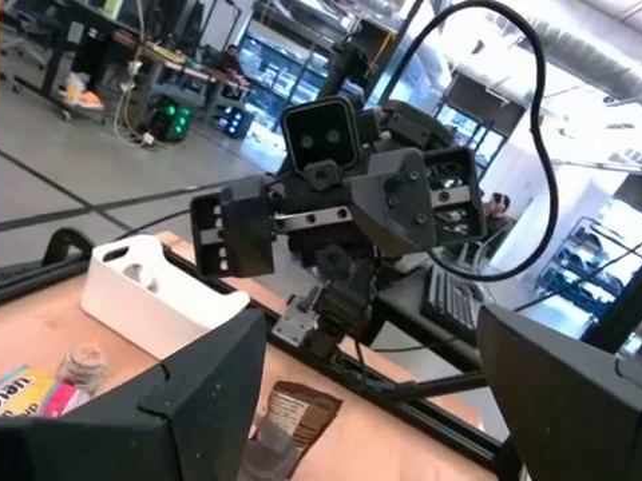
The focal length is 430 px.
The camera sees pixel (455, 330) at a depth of 97.9 centimeters.
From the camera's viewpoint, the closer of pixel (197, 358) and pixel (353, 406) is pixel (197, 358).
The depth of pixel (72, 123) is 385.2 centimeters.
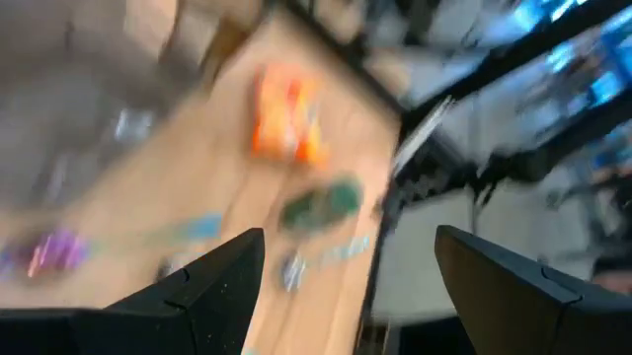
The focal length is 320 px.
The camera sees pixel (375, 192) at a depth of 55.1 centimeters.
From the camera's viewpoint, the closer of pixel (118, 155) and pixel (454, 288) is pixel (454, 288).
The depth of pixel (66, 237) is 27.0 centimeters.
